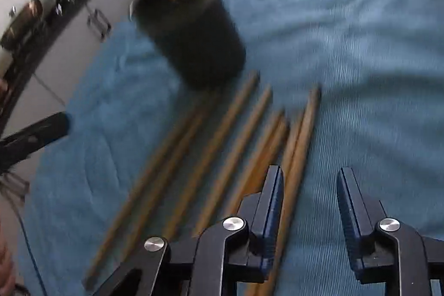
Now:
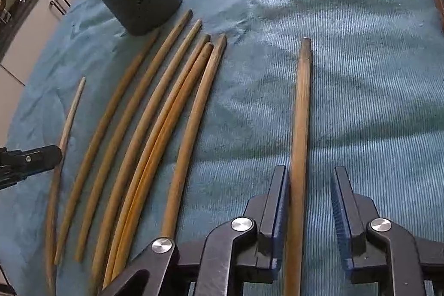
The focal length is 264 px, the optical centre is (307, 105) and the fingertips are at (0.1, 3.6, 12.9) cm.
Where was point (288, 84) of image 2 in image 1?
[371, 174]
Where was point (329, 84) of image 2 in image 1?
[411, 178]
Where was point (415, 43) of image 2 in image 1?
out of view
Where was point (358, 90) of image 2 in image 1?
[438, 185]
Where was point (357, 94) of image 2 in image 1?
[437, 189]
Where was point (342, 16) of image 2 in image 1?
[419, 101]
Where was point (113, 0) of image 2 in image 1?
[173, 53]
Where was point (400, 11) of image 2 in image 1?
out of view
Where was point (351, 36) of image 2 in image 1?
[429, 125]
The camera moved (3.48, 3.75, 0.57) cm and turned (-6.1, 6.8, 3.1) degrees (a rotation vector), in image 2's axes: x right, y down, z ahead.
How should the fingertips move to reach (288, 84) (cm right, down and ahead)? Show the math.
Match in image 1: (371, 174)
Lens distortion: small
With the camera's turn undone = (371, 174) rotated by (6.1, -6.8, -3.1) degrees = (340, 141)
Parallax in y = 141 − 84 = 57 px
Pixels from centre = 141 − 105 = 36 px
Depth = (focal length × move down − pixels from centre × move ahead) / parallax = (264 × 3.75 − 36 × 0.57) / 57 = (990 − 20.52) / 57 = 969.48 / 57 = 17.0 cm
Right of the camera = (x − centre x) × depth / focal length = (288 − 307) × 17.0 / 264 = -1.2 cm
Down from the camera = (y − centre y) × depth / focal length = (84 − 105) × 17.0 / 264 = -1.4 cm
From the fingertips = (right, down, depth) − fingertips = (-1.2, -1.4, 17.0) − (0.1, 3.6, 12.9) = (-1.3, -5.0, 4.1) cm
Between the fingers? no
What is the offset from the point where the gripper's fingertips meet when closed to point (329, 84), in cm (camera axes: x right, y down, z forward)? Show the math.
Match in image 1: (411, 178)
Lens distortion: too large to triangulate
Depth ≈ 15.7 cm
Right of the camera = (x − centre x) × depth / focal length = (329 − 307) × 15.7 / 264 = 1.3 cm
Down from the camera = (y − centre y) × depth / focal length = (84 − 105) × 15.7 / 264 = -1.2 cm
From the fingertips = (right, down, depth) − fingertips = (1.3, -1.2, 15.7) − (0.1, 3.6, 12.9) = (1.2, -4.8, 2.8) cm
Between the fingers? no
